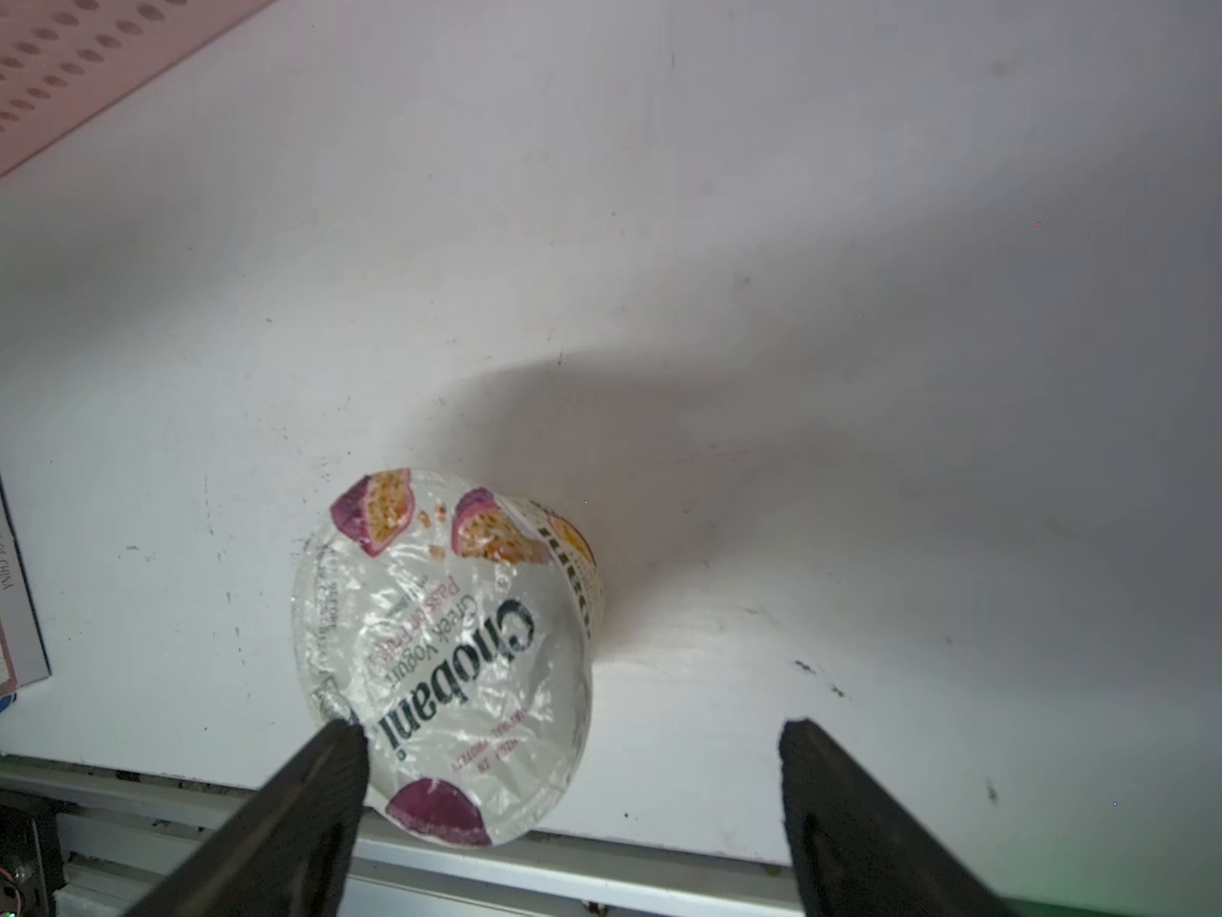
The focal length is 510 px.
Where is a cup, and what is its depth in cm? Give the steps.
Position in the image: (450, 658)
Endpoints: (427, 839), (455, 479)
Apparent size = sqrt((455 - 427)**2 + (839 - 479)**2) = 361 px
Actual size ~ 9.2 cm
Depth = focal length * actual size / apparent size = 510 * 9.2 / 361 = 13.0 cm
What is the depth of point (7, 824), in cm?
32.4
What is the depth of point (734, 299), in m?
0.155
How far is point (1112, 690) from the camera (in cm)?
12.8
